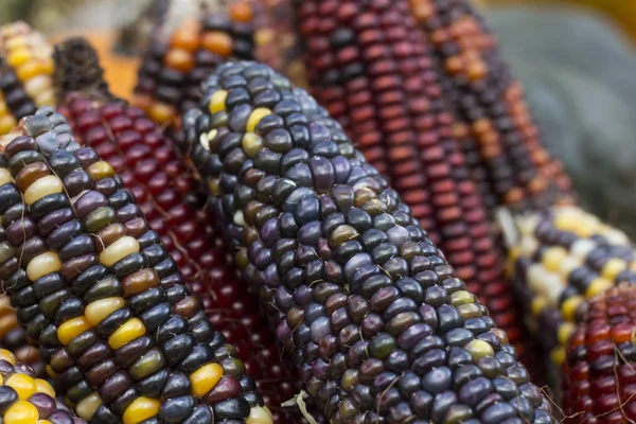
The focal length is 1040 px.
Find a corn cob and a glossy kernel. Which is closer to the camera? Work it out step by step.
Corn cob: at (170, 210), depth ≈ 23.3 cm
Glossy kernel: at (102, 308), depth ≈ 19.4 cm
Depths: 19.4 < 23.3
Closer: glossy kernel
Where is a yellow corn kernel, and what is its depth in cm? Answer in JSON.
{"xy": [119, 250], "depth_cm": 19.8}
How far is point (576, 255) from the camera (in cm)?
26.9
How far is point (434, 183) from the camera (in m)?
0.27
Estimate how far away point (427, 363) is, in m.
0.18
